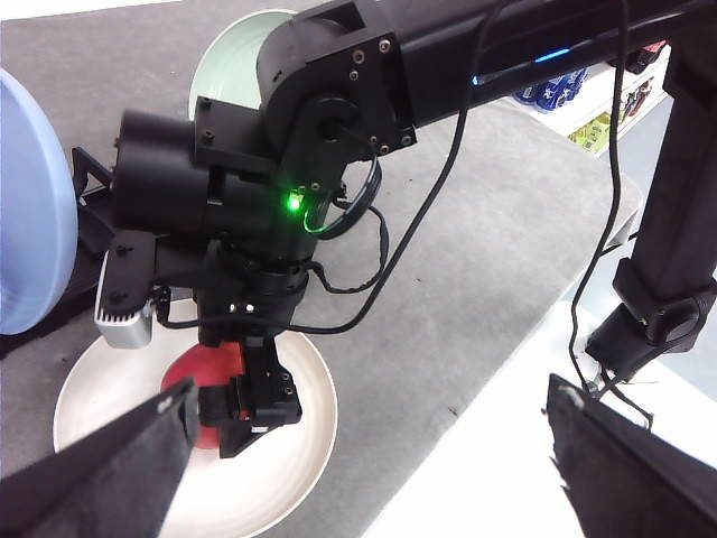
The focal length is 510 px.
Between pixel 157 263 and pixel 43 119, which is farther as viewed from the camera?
pixel 43 119

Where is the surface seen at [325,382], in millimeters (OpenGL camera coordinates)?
(-40, -98, -433)

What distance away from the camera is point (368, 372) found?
1.565 feet

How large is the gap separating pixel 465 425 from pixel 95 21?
0.769 m

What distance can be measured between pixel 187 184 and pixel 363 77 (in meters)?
0.095

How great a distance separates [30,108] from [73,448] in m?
0.310

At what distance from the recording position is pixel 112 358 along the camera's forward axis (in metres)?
0.403

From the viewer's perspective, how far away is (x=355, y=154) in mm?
250

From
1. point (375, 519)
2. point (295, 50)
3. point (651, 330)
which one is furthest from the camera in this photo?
point (651, 330)

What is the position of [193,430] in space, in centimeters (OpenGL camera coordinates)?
(-4.1, -3.8, -11.8)

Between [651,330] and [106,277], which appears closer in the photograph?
[106,277]

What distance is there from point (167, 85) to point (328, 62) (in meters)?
0.569

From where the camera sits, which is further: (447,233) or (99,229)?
(447,233)

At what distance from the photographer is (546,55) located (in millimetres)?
235

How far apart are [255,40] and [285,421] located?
17.50 inches

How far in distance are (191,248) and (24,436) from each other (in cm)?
21.4

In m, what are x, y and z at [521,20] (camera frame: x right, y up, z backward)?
(0.064, 0.107, -0.221)

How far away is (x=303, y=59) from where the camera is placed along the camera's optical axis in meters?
0.220

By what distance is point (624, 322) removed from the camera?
52.6cm

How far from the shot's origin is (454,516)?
409 millimetres

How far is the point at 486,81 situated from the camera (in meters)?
0.238

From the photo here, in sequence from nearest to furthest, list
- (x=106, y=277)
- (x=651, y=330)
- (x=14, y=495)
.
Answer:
1. (x=14, y=495)
2. (x=106, y=277)
3. (x=651, y=330)

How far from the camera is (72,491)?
76 millimetres
